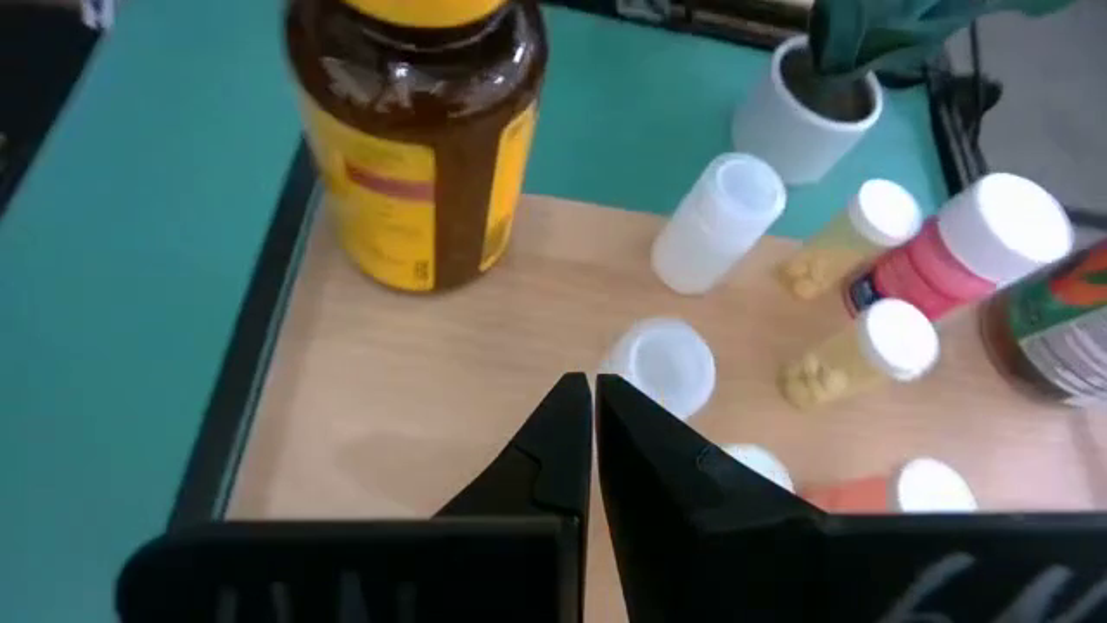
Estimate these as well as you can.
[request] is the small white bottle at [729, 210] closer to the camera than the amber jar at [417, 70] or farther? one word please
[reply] farther
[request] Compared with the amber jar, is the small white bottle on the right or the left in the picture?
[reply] right
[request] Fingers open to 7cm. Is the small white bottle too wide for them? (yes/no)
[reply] no
